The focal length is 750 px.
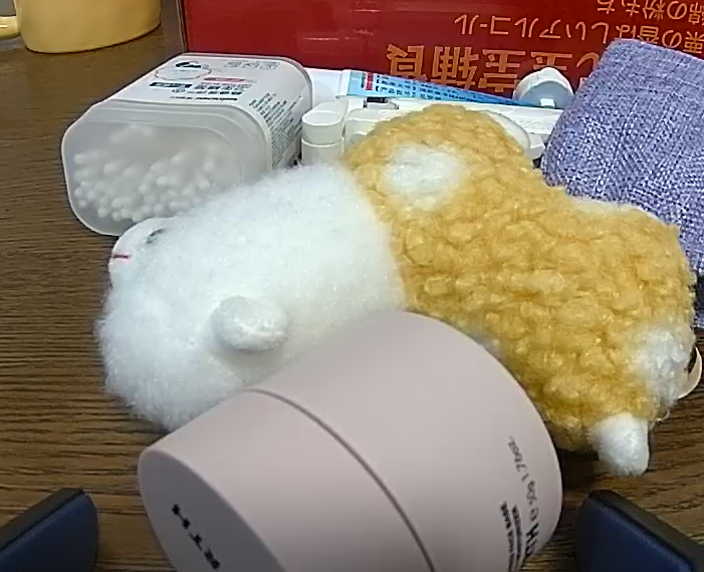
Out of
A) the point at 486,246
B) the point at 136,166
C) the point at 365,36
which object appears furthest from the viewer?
the point at 365,36

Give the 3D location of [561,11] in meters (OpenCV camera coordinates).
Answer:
(0.090, -0.118, 0.299)

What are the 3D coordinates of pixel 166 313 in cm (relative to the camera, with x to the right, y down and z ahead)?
(-3.6, 0.5, 14.3)

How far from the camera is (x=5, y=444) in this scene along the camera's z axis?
0.552 feet

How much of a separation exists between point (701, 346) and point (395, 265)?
0.10 m

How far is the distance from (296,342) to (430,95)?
17.0 centimetres

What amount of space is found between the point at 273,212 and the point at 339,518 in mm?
81

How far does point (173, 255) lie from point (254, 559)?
0.249ft

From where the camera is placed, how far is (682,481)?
0.530 ft

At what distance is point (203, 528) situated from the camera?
0.10 m

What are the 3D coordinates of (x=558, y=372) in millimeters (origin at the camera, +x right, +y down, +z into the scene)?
(41, 17, 144)

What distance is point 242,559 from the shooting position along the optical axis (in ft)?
0.31

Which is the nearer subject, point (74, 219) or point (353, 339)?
point (353, 339)

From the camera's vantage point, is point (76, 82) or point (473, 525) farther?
point (76, 82)

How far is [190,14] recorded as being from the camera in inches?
11.64

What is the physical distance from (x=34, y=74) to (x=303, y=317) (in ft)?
1.04

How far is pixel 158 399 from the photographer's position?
0.479 feet

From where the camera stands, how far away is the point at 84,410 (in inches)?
7.02

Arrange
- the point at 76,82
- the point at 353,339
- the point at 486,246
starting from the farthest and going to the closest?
the point at 76,82, the point at 486,246, the point at 353,339

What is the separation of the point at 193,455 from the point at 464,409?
0.04 m

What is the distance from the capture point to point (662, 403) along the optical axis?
0.484ft

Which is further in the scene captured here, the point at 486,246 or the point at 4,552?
the point at 486,246

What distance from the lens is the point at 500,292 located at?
0.493 feet
